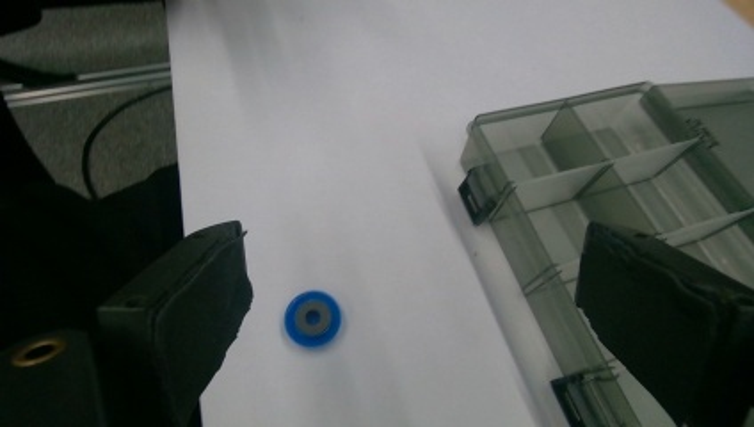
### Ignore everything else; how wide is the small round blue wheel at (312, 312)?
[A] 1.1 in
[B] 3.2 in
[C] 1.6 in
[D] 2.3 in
A

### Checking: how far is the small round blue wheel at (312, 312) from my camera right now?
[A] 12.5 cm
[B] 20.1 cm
B

